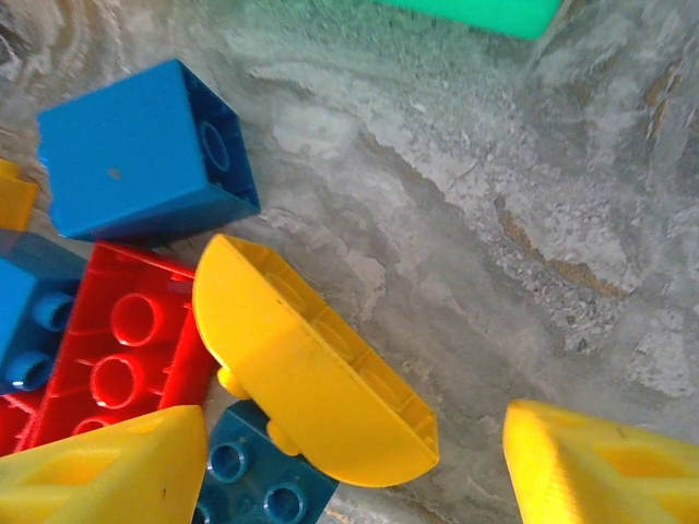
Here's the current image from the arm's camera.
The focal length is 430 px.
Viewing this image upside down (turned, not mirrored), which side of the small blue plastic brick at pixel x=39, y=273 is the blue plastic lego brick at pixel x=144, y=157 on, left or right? left
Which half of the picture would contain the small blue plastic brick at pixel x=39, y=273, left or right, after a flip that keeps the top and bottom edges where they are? right
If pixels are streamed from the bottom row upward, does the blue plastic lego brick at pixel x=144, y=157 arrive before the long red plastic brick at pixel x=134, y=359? no
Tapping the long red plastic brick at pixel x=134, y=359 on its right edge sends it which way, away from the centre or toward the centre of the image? away from the centre
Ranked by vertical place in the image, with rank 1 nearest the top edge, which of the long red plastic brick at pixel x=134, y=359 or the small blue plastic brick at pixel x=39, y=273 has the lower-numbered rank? the small blue plastic brick
